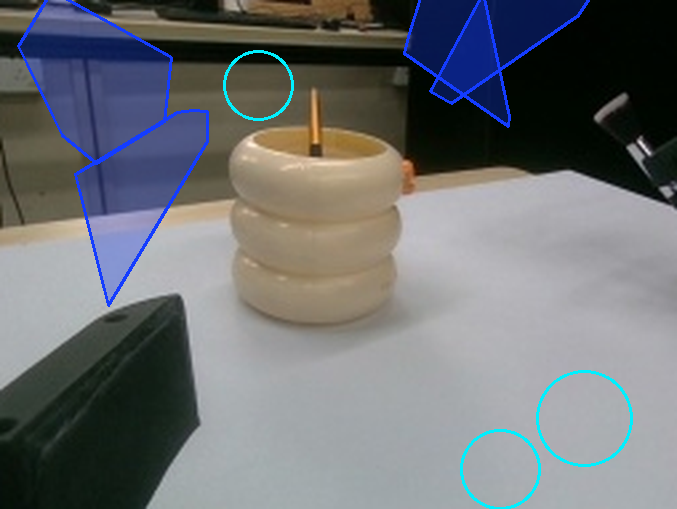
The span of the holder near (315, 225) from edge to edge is 9.6 cm.
